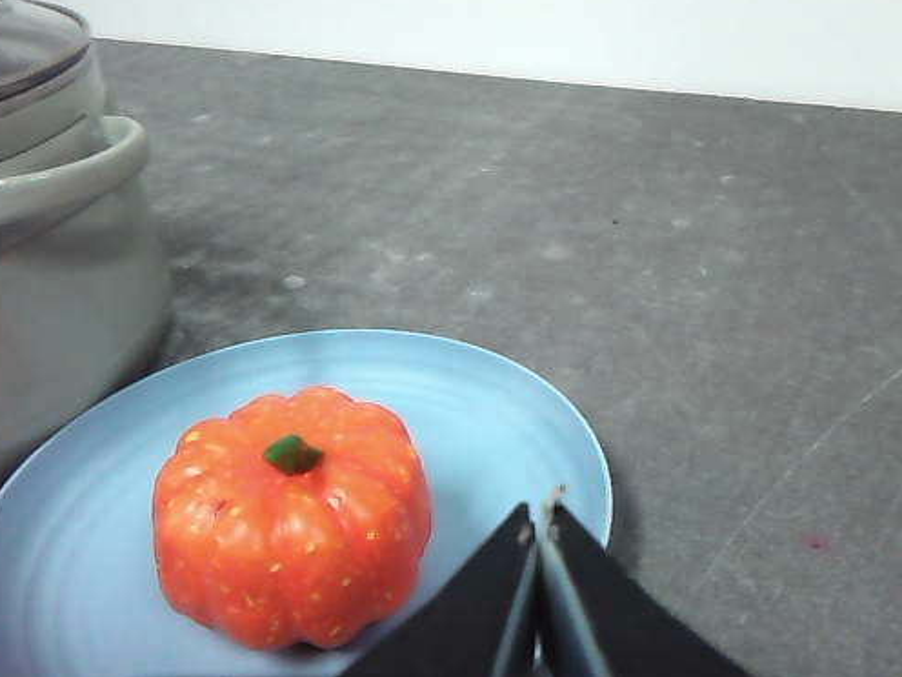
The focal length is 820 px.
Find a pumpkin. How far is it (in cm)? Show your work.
Position in the image: (293, 521)
Opposite edges: (153, 522), (429, 513)
Size in pixels = √((429 − 153)² + (522 − 513)²) = 276 px
True size ≈ 7.5 cm
Depth = focal length × true size ÷ size in pixels = 820 × 7.5 ÷ 276 = 22.3 cm
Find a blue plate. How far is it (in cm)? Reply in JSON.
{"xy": [66, 617], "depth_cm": 25.3}
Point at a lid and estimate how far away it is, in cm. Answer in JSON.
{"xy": [50, 39], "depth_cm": 31.6}
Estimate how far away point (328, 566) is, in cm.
21.8
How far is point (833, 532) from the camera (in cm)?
29.0
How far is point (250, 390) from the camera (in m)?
0.337
